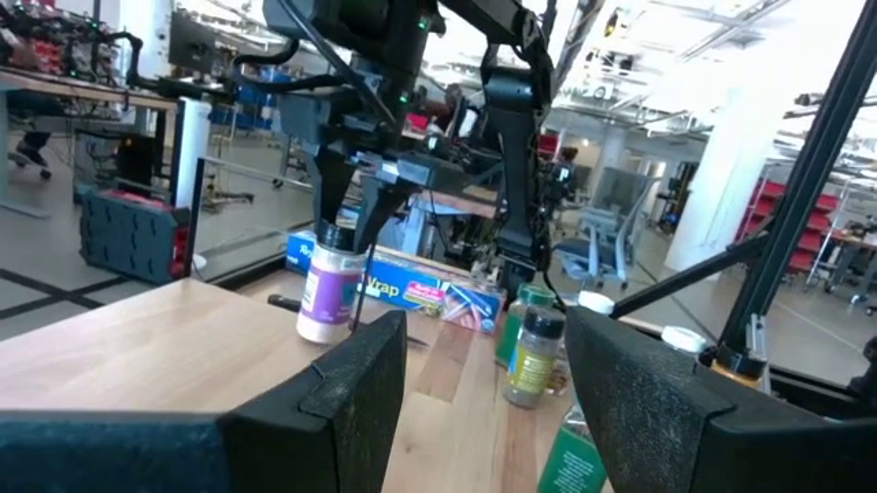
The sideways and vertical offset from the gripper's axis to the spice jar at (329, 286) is 10.8 centimetres to the left and 10.5 centimetres down.
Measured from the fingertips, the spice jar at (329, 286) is 29.6 centimetres away.
